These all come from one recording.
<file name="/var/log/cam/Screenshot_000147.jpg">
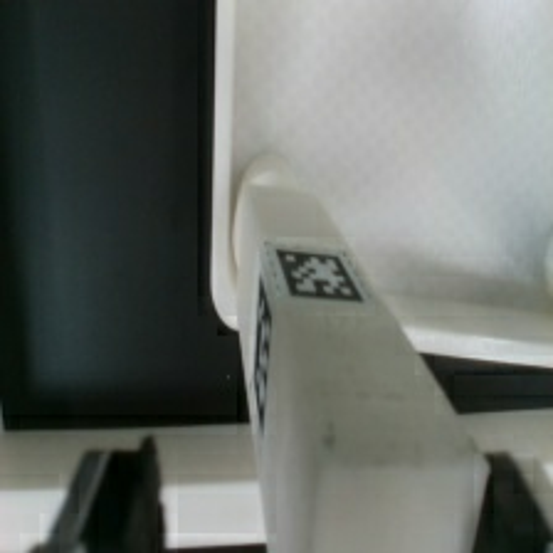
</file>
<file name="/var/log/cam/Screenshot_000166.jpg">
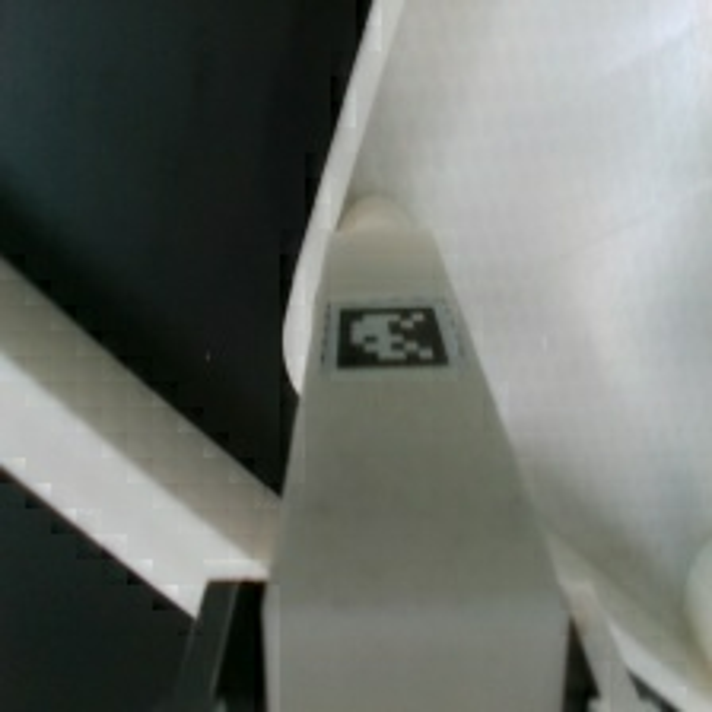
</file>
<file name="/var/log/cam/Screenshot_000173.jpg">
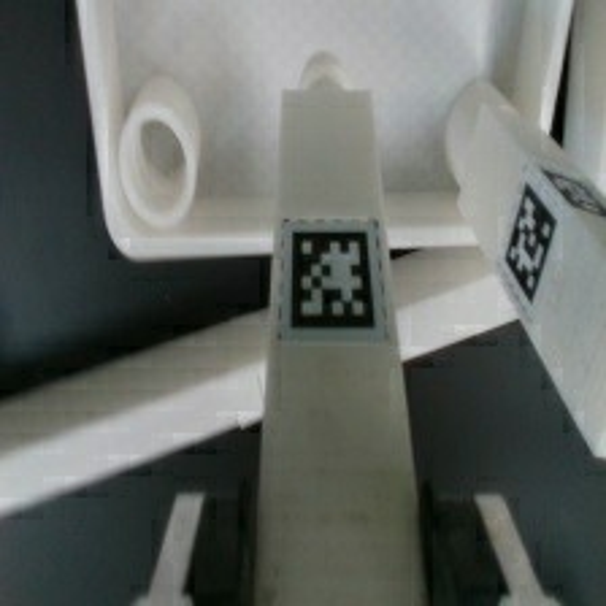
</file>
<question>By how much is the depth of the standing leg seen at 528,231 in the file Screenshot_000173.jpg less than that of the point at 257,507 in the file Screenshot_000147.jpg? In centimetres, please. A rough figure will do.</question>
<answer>3 cm</answer>
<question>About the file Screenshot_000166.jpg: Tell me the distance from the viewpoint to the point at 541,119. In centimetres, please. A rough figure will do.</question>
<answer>17 cm</answer>
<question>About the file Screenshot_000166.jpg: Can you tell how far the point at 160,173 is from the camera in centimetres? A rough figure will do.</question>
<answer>17 cm</answer>
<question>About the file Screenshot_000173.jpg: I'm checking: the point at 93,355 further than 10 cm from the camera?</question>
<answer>yep</answer>
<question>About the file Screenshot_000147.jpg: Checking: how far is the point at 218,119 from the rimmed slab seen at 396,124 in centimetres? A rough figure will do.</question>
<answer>9 cm</answer>
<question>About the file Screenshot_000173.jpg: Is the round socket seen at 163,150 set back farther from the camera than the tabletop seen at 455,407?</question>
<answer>nope</answer>
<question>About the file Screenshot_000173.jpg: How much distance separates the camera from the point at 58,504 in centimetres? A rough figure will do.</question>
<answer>28 cm</answer>
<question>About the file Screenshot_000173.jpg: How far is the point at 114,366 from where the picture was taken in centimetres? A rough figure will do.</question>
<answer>25 cm</answer>
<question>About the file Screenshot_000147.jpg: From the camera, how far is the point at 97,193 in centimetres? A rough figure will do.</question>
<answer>19 cm</answer>
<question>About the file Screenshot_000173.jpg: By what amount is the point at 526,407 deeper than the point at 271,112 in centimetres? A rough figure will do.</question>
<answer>9 cm</answer>
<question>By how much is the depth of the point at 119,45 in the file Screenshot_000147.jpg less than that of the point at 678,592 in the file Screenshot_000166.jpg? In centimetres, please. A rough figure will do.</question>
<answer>3 cm</answer>
